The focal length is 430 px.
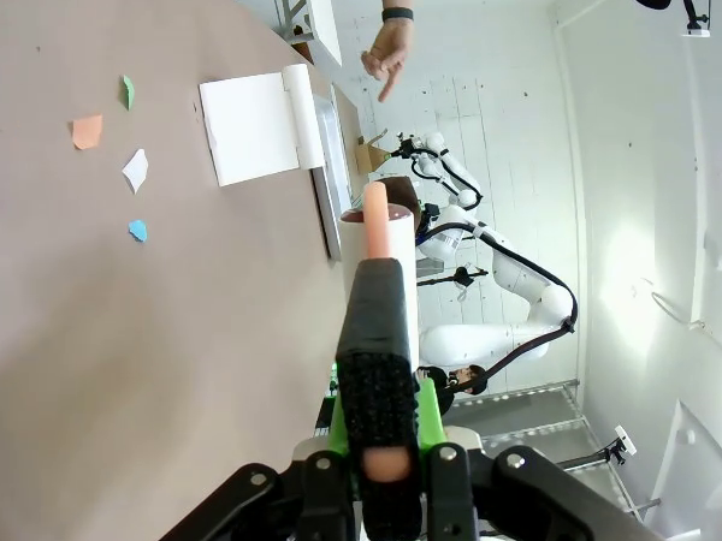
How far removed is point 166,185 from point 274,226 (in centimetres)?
25.2

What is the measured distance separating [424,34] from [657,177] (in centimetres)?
242.9

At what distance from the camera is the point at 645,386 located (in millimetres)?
2633

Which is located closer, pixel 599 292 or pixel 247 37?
pixel 247 37

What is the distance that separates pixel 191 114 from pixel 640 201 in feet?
10.129

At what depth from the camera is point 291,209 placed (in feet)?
2.124

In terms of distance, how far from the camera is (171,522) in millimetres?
227

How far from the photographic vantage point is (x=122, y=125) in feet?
0.812

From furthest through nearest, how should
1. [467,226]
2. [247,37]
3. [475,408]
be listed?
1. [475,408]
2. [467,226]
3. [247,37]

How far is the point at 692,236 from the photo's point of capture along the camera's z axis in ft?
6.611

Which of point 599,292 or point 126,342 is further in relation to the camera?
point 599,292

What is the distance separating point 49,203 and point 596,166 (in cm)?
377.9

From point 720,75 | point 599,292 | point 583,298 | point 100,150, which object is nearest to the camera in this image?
point 100,150

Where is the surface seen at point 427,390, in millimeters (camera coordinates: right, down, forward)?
(22, 40, 141)

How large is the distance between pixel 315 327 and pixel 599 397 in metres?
3.739

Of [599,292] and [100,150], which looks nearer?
[100,150]

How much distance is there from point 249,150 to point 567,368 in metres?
4.483

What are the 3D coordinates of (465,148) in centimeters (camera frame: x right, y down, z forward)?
(95.2, -113.8, 383.2)

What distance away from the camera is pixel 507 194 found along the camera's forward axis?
12.667 feet

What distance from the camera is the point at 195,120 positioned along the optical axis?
0.359m

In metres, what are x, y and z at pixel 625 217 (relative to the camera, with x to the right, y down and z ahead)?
(1.971, -0.430, 2.831)

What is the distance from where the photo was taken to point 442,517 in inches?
3.20

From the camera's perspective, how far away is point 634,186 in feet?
8.610
